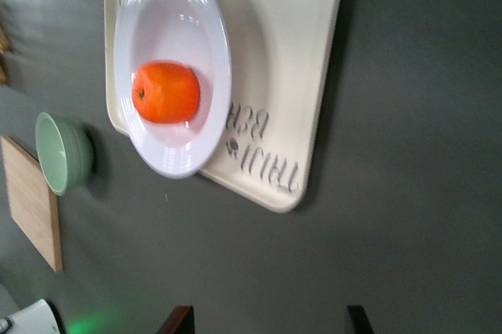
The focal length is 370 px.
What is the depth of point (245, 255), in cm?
41.6
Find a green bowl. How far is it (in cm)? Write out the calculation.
Position in the image: (64, 144)
Edges: (56, 117), (73, 186)
Apparent size = sqrt((73 - 56)^2 + (186 - 117)^2) = 71 px
Physical size ≈ 11.6 cm
Depth = focal length * physical size / apparent size = 370 * 11.6 / 71 = 60.5 cm
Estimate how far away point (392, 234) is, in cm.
29.3
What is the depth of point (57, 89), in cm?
69.2
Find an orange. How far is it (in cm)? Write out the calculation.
Position in the image: (165, 86)
Edges: (132, 92), (199, 92)
Apparent size = 199 - 132 = 67 px
Physical size ≈ 6.8 cm
Depth = focal length * physical size / apparent size = 370 * 6.8 / 67 = 37.6 cm
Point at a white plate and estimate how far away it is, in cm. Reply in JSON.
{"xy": [170, 17], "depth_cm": 42.2}
